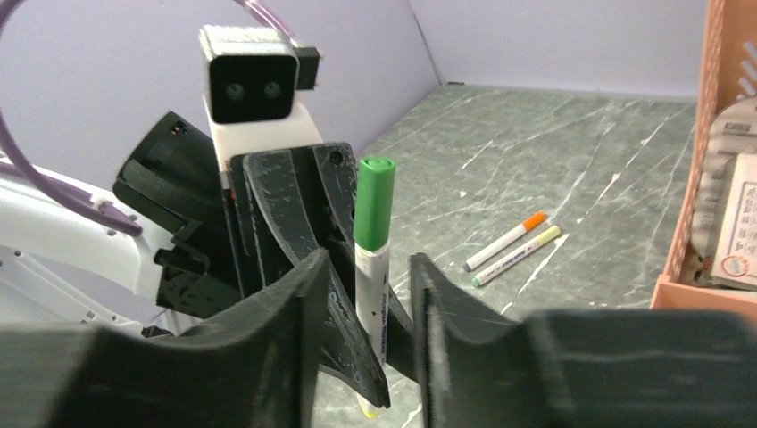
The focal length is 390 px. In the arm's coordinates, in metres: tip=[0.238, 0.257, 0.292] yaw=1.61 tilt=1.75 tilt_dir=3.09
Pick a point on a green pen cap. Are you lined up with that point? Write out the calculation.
Green pen cap: at (377, 168)
Spot straight below the gripper: (370, 260)
Offset right in the image ≈ 0.022 m
Offset up in the image ≈ -0.005 m (measured in the arm's xy plane; from this camera angle, the point appears above the landing spot)
Image right, in the arm's axes = (cos(yaw), sin(yaw)) = (cos(1.61), sin(1.61)) = (-0.039, 0.999)
Image up, in the arm's axes = (-sin(yaw), cos(yaw)) = (-0.999, -0.039)
Move = offset right × image right + offset up × image up = 0.022 × (-0.039, 0.999) + (-0.005) × (-0.999, -0.039) = (0.004, 0.022) m
Goal = tip + move = (0.238, 0.257) + (0.004, 0.022) = (0.242, 0.279) m
Distance to move = √(0.004² + 0.022²) = 0.022 m
Lined up (within 0.02 m)? 0.022 ≥ 0.02, so no
